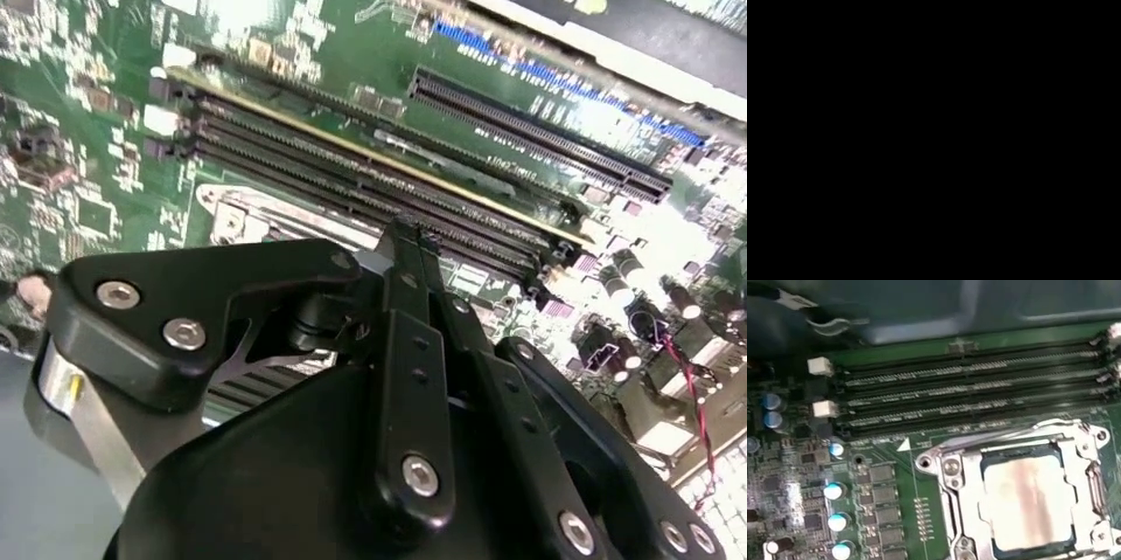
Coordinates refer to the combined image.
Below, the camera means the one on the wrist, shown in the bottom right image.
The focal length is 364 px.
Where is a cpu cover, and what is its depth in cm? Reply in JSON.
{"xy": [968, 513], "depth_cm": 17.7}
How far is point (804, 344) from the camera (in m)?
0.17
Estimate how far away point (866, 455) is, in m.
0.18
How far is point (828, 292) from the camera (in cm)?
14.1
